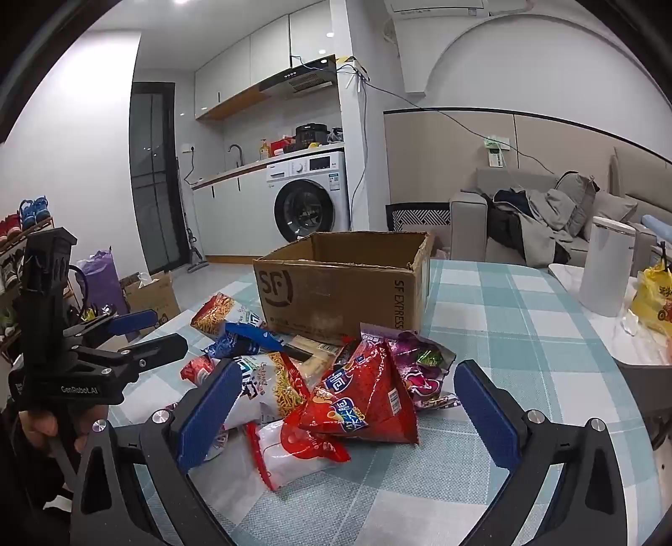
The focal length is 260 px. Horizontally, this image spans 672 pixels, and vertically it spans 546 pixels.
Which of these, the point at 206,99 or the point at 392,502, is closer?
the point at 392,502

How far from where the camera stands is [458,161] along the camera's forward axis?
5.926ft

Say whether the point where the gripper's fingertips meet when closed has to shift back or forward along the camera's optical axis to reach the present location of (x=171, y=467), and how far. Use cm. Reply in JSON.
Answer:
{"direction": "back", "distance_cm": 8.8}

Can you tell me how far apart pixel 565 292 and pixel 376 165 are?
1.69 m

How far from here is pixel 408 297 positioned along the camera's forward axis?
248mm

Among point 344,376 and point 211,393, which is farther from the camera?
point 344,376

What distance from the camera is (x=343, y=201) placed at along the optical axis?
166.5 centimetres

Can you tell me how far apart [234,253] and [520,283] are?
258.0 cm

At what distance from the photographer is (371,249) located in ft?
1.36

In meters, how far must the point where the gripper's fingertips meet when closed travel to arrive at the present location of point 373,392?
0.06

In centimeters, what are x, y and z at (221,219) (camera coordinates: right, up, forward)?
(-131.2, 73.7, 236.7)

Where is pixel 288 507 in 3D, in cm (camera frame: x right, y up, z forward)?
(-4.2, -15.3, 12.9)

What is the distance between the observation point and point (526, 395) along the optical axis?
0.643ft

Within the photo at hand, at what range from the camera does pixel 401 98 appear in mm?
1749

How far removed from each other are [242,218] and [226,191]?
34.3 centimetres

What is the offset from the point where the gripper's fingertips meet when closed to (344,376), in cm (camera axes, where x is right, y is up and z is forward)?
(-0.4, -2.7, 5.4)

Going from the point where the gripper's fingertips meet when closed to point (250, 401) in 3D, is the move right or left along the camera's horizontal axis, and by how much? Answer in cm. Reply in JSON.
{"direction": "left", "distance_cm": 8.0}

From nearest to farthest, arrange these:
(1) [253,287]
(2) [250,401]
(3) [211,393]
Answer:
1. (3) [211,393]
2. (2) [250,401]
3. (1) [253,287]

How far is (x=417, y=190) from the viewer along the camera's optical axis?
6.710 ft

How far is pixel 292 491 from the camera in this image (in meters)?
0.14

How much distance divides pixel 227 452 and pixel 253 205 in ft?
7.46

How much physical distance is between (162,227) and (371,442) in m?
2.95

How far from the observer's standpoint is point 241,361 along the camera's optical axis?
0.20 meters

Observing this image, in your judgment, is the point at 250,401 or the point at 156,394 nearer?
the point at 250,401

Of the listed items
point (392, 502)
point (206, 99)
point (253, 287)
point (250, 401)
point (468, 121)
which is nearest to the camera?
point (392, 502)

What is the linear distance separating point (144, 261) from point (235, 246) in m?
1.07

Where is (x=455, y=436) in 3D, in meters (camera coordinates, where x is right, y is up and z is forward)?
(0.089, -0.122, 0.176)
